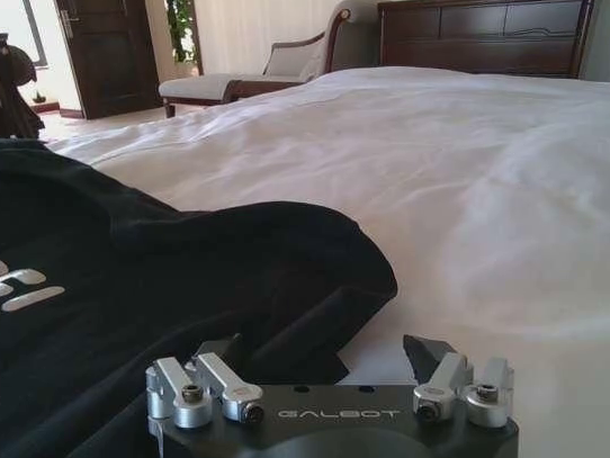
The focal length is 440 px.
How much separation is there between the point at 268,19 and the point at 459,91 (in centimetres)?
338.8

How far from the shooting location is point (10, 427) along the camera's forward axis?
0.185 metres

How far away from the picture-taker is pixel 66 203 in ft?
1.268

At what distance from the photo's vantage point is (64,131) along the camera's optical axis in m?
3.999

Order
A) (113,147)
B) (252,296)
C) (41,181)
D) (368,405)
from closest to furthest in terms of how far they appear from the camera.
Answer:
1. (368,405)
2. (252,296)
3. (41,181)
4. (113,147)

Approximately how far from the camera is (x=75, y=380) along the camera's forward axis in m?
0.208

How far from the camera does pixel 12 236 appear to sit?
35.0 cm

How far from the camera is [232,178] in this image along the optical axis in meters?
0.473

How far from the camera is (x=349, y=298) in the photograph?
0.232 metres

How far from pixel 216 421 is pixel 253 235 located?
19.6cm

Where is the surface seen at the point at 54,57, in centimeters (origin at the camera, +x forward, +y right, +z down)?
(443.1, -250.7, -171.2)

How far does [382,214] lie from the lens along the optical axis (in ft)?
1.205

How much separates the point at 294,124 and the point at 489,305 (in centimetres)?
48.7

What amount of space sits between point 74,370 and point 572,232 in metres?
0.332

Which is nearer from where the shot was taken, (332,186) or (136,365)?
(136,365)

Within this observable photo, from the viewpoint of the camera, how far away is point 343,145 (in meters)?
0.566

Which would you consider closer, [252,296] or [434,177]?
[252,296]

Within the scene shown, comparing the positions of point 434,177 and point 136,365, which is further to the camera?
point 434,177

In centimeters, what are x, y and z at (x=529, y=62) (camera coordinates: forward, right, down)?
(241.8, 121.6, -90.2)

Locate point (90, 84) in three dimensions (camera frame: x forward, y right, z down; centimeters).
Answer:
(444.9, -215.5, -144.7)

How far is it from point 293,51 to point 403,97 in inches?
119.88

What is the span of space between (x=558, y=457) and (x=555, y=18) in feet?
8.846

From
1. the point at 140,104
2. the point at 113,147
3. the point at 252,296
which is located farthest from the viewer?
the point at 140,104
